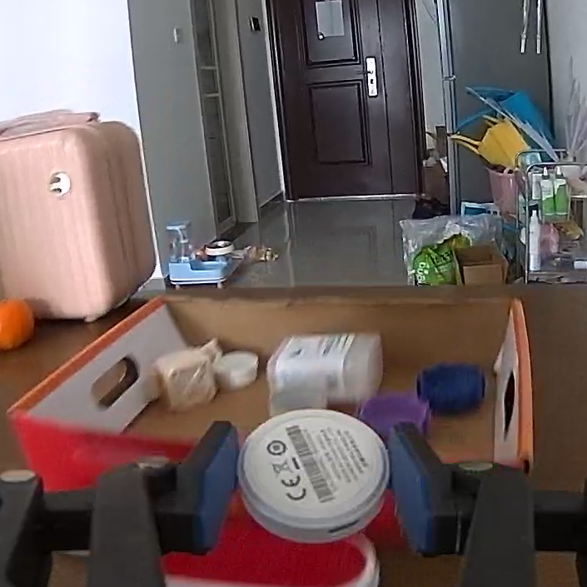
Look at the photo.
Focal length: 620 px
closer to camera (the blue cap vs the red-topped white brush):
the red-topped white brush
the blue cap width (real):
5.3 cm
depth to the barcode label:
13.2 cm
